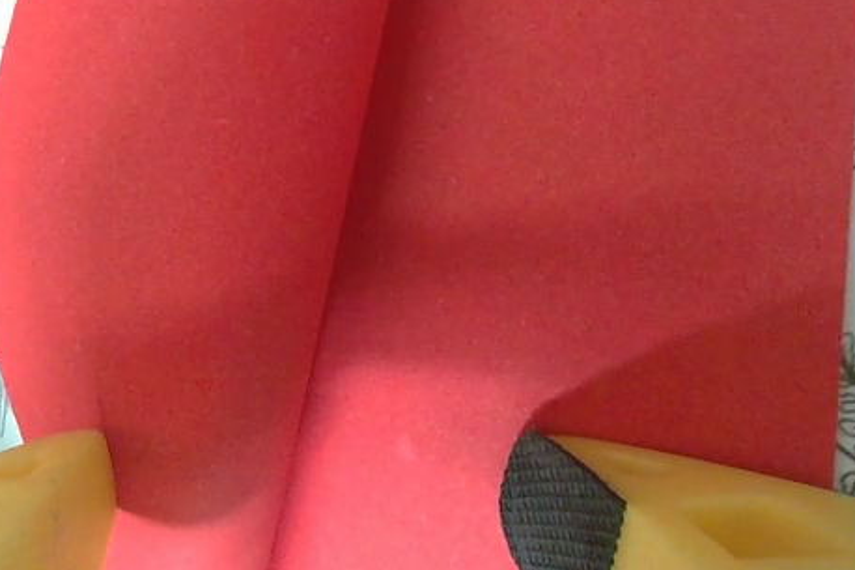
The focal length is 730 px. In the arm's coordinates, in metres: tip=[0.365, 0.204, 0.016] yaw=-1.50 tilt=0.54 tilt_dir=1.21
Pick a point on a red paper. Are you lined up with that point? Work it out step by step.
Red paper: pixel (600, 156)
Where the gripper would land: (358, 428)
Gap right in the image ≈ 0.029 m
Gap up in the image ≈ 0.041 m
Image right, in the arm's axes = (cos(yaw), sin(yaw)) = (cos(-1.50), sin(-1.50)) = (0.071, -0.997)
Image up, in the arm's axes = (-sin(yaw), cos(yaw)) = (0.997, 0.071)
Move = gap right × image right + gap up × image up = 0.029 × (0.071, -0.997) + 0.041 × (0.997, 0.071) = (0.043, -0.026) m
Target = tip + move = (0.365, 0.204) + (0.043, -0.026) = (0.408, 0.178) m
Length of the move = √(0.043² + (-0.026)²) = 0.050 m
Lined up (within 0.02 m)? 0.050 ≥ 0.02, so no
